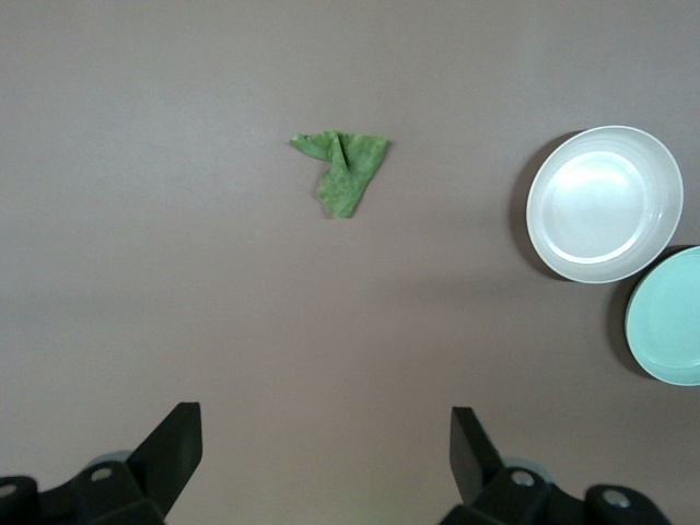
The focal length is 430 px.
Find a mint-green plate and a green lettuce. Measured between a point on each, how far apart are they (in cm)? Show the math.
Mint-green plate: pixel (666, 316), depth ≈ 57.5 cm
Green lettuce: pixel (343, 168), depth ≈ 52.0 cm
Gap in the image plane ≈ 47.9 cm
Depth gap = 57.5 - 52.0 = 5.5 cm
Distance = sqrt(gap in the image plane^2 + depth gap^2) = sqrt(47.9^2 + 5.5^2) = 48.2 cm
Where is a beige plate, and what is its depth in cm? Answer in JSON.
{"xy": [603, 202], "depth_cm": 54.3}
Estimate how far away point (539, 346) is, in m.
0.591
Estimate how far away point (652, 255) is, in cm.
54.3
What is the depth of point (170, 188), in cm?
54.1
